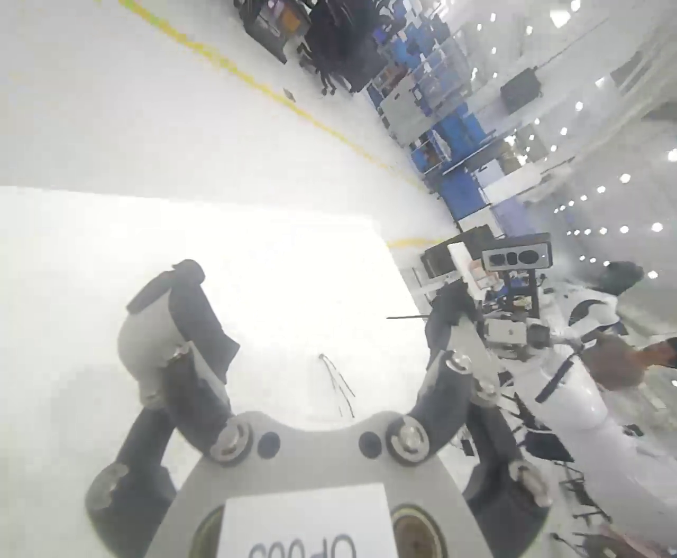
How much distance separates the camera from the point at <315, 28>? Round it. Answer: 2.8 m
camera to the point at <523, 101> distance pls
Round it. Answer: 5.0 m
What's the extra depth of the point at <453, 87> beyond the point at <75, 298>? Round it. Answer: 4.6 m
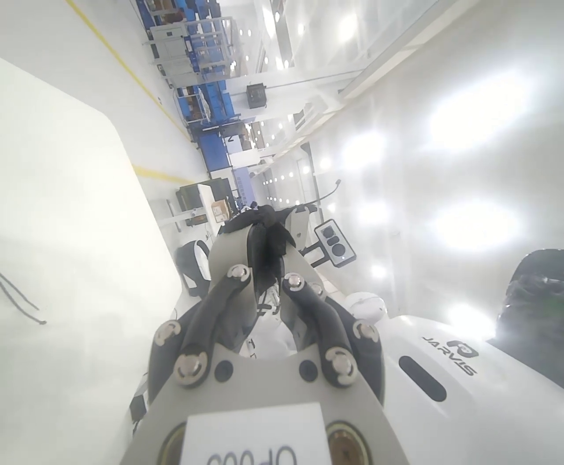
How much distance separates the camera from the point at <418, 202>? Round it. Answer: 5.3 m
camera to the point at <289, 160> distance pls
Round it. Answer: 8.2 m
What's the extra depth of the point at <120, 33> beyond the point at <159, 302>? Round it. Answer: 2.2 m
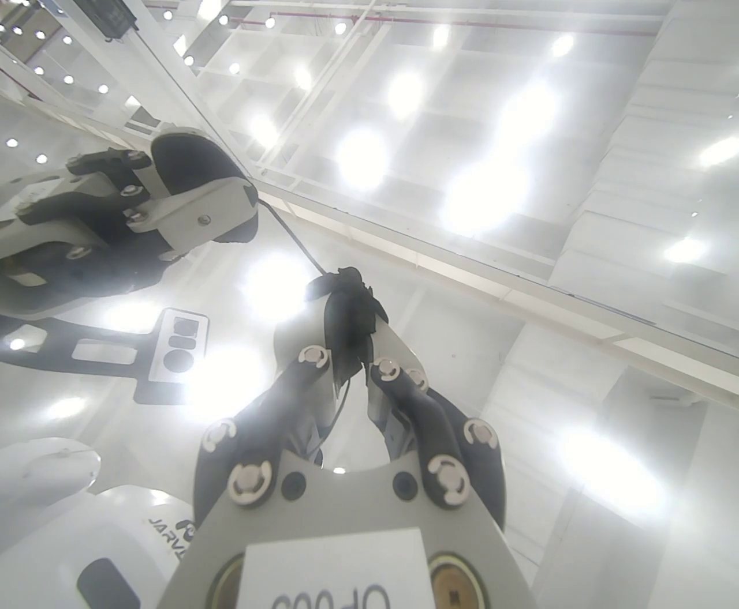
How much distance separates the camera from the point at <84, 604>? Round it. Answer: 0.2 m
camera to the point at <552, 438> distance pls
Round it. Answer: 5.1 m
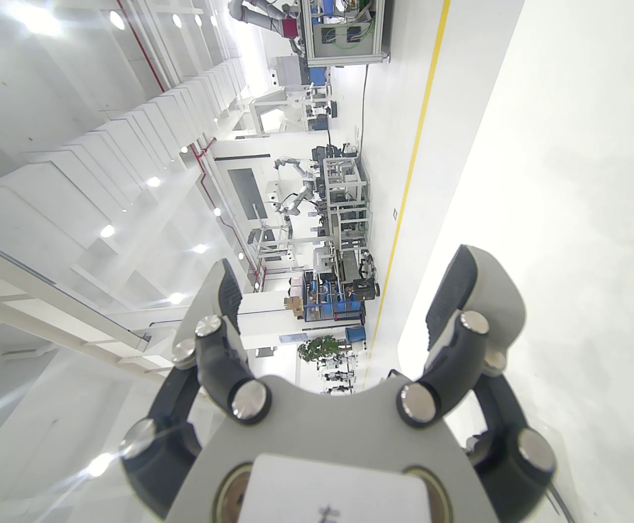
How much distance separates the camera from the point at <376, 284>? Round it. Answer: 4.3 m
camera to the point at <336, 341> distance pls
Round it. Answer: 6.6 m
